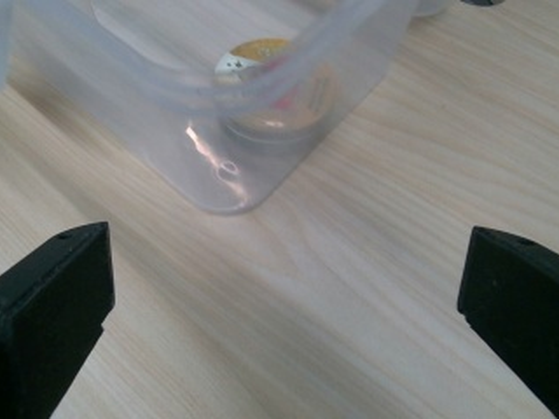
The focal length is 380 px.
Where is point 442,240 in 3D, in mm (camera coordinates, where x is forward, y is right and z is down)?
(214, 88, 17)

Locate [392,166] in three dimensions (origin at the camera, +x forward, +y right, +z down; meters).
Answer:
(0.232, 0.066, -0.025)

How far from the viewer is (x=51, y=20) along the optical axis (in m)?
0.266

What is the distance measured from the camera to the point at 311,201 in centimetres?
21.7

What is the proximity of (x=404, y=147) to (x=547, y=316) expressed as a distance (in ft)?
0.578

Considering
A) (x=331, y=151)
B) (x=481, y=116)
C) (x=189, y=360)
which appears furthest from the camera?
(x=481, y=116)

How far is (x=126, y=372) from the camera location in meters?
0.170

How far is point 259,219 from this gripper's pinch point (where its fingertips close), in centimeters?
9.8

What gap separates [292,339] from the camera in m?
0.184

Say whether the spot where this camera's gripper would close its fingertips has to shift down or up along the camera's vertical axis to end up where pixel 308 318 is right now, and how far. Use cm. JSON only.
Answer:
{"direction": "down", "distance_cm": 4.7}

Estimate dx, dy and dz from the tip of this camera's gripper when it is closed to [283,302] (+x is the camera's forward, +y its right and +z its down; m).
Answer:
(0.078, 0.003, 0.040)

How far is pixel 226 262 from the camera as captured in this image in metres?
0.197

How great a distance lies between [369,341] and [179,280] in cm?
9.8

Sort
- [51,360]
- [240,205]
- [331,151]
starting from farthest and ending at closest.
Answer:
[331,151]
[240,205]
[51,360]

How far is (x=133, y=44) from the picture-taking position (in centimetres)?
26.1

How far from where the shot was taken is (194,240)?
201 mm

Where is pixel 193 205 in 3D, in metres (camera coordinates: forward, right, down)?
(0.210, -0.049, -0.002)

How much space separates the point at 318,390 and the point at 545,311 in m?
0.123

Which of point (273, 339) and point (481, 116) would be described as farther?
point (481, 116)

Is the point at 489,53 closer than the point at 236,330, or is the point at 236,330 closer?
the point at 236,330

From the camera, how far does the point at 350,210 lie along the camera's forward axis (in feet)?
0.712

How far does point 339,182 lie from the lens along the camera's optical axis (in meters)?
0.225

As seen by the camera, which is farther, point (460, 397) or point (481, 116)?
point (481, 116)

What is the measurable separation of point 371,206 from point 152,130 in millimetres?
139

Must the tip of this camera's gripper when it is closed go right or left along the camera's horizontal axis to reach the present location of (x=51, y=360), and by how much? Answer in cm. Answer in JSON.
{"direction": "left", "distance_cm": 4.0}

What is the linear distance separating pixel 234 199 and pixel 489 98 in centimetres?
18.5
